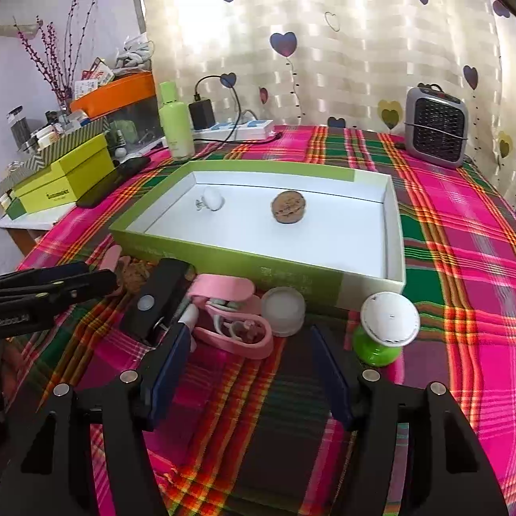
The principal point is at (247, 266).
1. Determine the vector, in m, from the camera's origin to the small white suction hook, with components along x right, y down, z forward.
[-0.039, -0.072, 0.254]
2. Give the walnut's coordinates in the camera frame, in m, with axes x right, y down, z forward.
[0.036, -0.052, 0.209]
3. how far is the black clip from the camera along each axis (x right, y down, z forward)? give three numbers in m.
[-0.060, 0.023, 0.154]
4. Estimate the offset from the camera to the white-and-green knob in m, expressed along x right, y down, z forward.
[0.071, 0.030, 0.106]
